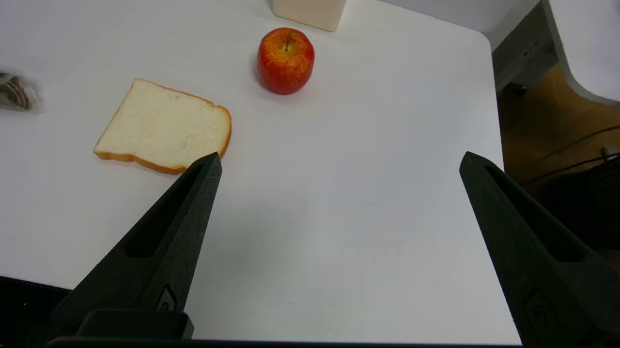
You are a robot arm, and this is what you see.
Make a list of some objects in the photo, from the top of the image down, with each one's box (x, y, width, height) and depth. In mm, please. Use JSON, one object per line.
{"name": "red apple", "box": [257, 28, 57, 66], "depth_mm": 393}
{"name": "white bread slice", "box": [93, 78, 139, 96], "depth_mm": 369}

